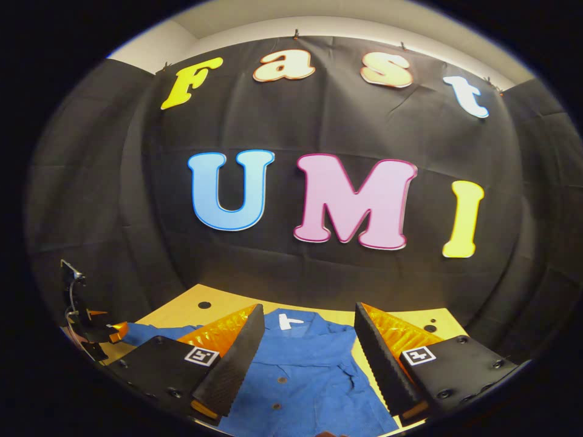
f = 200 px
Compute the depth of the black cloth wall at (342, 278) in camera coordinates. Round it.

About 62 centimetres.

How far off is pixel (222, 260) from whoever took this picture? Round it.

About 72 centimetres.

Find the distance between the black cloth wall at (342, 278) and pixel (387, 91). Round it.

About 77 centimetres.

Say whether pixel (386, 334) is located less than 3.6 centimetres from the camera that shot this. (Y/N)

N.

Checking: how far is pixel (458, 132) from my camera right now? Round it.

About 42 centimetres.

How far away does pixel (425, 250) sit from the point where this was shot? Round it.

About 52 centimetres.

